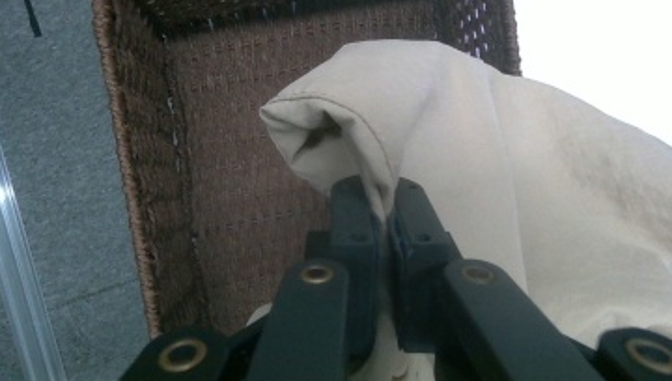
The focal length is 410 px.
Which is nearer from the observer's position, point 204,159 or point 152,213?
point 152,213

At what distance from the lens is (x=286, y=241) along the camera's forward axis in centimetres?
36.2

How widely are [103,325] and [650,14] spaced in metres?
1.202

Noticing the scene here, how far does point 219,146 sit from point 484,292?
0.318 m

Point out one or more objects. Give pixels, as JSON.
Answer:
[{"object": "beige crumpled cloth garment", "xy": [536, 193]}]

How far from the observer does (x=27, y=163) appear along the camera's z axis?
983 mm

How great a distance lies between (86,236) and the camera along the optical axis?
100.3cm

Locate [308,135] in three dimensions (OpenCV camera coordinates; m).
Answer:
(-0.008, -0.016, 0.119)

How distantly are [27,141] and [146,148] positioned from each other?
95.2 cm

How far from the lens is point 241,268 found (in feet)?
1.179

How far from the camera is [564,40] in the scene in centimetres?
38.8

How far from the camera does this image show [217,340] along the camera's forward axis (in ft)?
0.200

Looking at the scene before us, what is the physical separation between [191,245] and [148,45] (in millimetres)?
164

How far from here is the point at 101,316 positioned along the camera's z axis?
1012mm

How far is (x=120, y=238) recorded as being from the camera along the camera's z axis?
3.318ft

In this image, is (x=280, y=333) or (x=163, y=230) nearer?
(x=280, y=333)

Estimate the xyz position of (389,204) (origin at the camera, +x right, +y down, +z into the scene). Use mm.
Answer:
(13, 3, 98)

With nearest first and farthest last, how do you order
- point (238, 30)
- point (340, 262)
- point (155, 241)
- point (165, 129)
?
point (340, 262) → point (155, 241) → point (165, 129) → point (238, 30)
